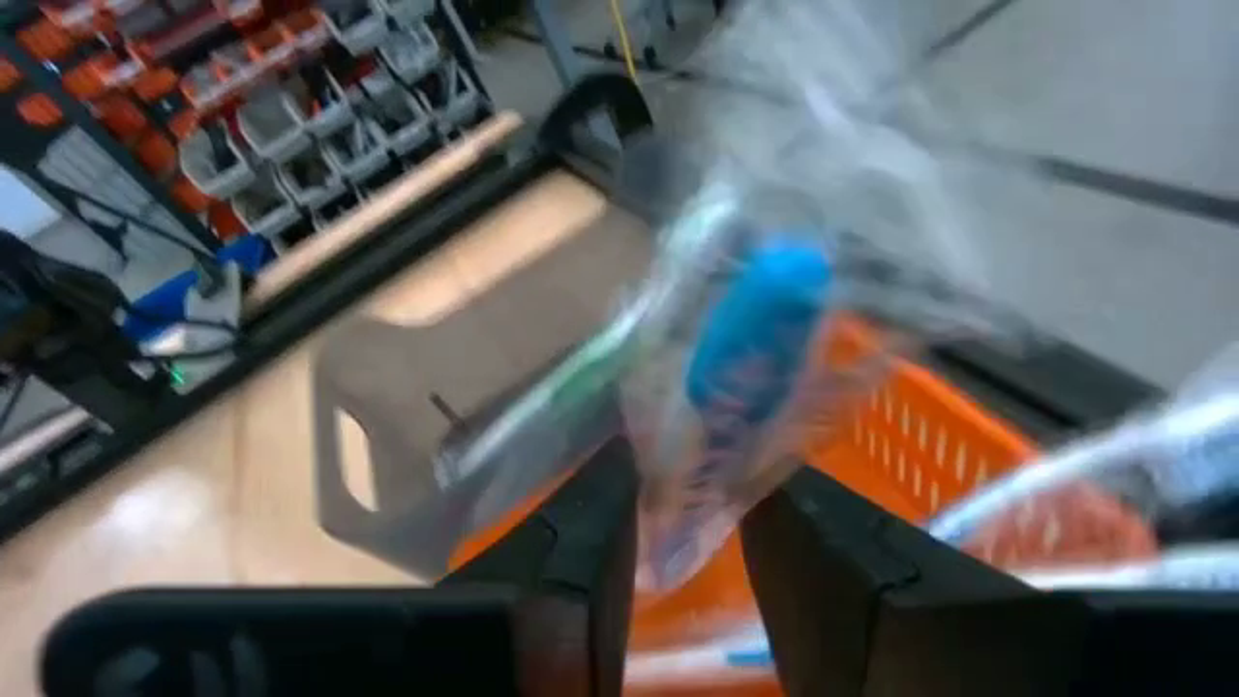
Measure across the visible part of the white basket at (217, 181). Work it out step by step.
Real size ~ 20.7 cm
Edge pixels: (192, 132), (232, 192)
Size in the image = sqrt((232 - 192)**2 + (192 - 132)**2) = 72 px
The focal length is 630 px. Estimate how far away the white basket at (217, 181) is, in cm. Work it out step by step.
Depth = focal length * real size / size in the image = 630 * 20.7 / 72 = 181.1 cm
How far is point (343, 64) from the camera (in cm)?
176.8
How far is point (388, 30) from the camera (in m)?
1.738
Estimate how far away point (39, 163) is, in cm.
199.0
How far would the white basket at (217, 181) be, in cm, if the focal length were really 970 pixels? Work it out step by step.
Depth = focal length * real size / size in the image = 970 * 20.7 / 72 = 278.9 cm
